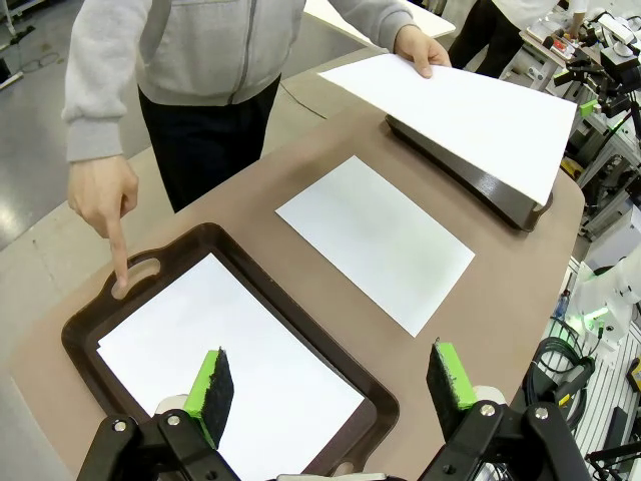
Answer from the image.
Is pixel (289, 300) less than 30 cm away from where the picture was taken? no
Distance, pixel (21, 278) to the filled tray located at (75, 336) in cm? ~125 cm
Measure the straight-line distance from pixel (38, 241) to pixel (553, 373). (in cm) ~195 cm
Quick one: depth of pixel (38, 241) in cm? ~127 cm
